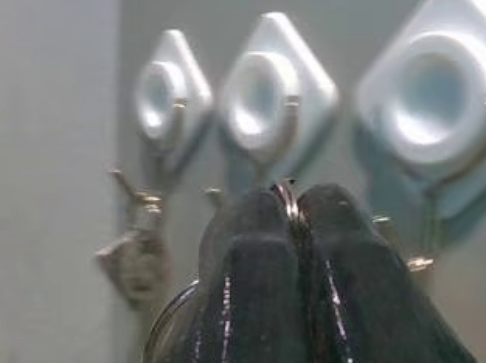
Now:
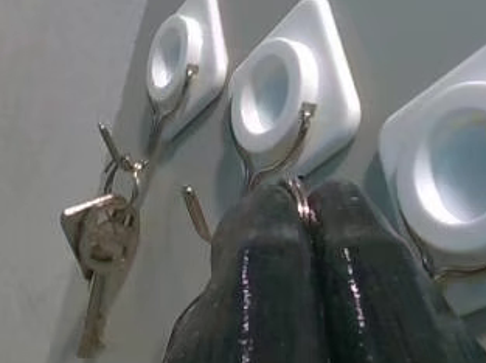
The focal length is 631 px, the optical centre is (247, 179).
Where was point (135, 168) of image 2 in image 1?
[151, 201]
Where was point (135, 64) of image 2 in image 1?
[122, 118]
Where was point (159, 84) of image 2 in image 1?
[153, 124]
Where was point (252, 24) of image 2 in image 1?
[221, 51]
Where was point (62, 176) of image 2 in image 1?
[76, 237]
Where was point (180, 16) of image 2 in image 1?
[157, 62]
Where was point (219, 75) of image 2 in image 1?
[206, 100]
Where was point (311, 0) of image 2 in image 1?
[269, 17]
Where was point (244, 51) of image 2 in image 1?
[221, 75]
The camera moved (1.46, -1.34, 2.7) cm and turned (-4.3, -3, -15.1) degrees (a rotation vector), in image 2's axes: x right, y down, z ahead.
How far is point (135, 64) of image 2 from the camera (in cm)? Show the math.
Same point in image 1: (122, 118)
Lens distortion: small
Without the rotation = (122, 118) rotated by (4.3, 3, 15.1) degrees = (181, 45)
Parallax in x = 181 - 135 = 46 px
Pixels from centre = 181 - 247 = -66 px
Depth = (focal length · move right - pixels from centre · move ahead) / parallax = (631 · 1.46 - (-66) · 2.7) / 46 = (921.26 - (-178.2)) / 46 = 1099.46 / 46 = 23.9 cm
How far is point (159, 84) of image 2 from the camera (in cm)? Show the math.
Same point in image 1: (153, 124)
Lens distortion: small
Without the rotation = (153, 124) rotated by (4.3, 3, 15.1) degrees = (209, 58)
Parallax in x = 209 - 159 = 50 px
Pixels from centre = 209 - 247 = -38 px
Depth = (focal length · move right - pixels from centre · move ahead) / parallax = (631 · 1.46 - (-38) · 2.7) / 50 = (921.26 - (-102.6)) / 50 = 1023.86 / 50 = 20.5 cm
